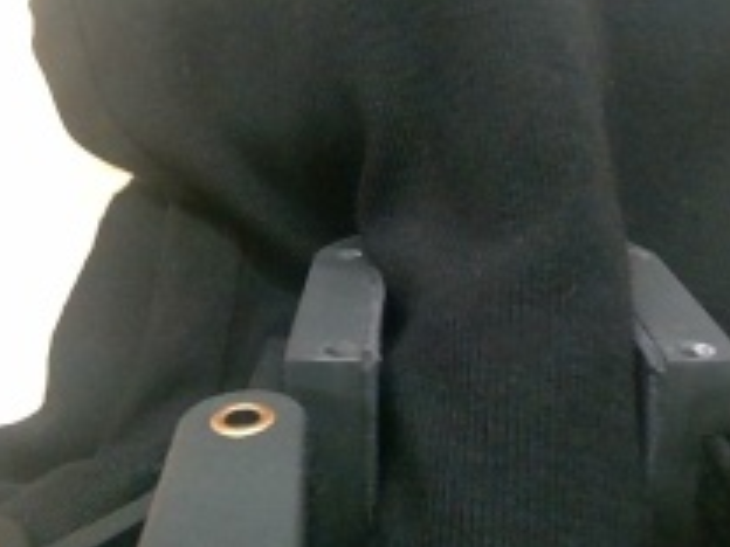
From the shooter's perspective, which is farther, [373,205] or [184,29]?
[184,29]

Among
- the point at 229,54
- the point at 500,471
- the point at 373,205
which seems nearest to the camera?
the point at 500,471

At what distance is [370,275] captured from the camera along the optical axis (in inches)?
3.56

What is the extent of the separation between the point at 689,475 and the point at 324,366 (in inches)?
1.46

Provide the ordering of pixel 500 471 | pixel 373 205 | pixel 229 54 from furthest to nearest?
pixel 229 54 → pixel 373 205 → pixel 500 471

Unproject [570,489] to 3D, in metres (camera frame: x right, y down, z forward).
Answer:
(0.019, 0.020, 0.069)

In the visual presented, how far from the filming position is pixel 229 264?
0.136 meters

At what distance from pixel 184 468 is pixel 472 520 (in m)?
0.026

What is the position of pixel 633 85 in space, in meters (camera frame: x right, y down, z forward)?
(0.043, -0.030, 0.117)

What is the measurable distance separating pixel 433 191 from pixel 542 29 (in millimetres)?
22

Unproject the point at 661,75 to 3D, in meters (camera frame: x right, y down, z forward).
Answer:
(0.047, -0.032, 0.118)

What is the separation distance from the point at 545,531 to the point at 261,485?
0.085 feet

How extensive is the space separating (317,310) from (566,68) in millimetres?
39

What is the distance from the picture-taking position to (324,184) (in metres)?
0.112

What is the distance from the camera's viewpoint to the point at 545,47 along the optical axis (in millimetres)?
84

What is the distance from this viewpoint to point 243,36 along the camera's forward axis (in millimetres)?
114

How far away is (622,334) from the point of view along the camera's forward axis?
7.5cm

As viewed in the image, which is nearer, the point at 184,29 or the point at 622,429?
the point at 622,429

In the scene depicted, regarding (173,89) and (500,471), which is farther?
(173,89)

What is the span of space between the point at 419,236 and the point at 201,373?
2.19 inches

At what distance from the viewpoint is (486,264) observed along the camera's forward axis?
0.263 feet

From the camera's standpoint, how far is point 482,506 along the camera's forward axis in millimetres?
70

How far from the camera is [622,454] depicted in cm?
7.0
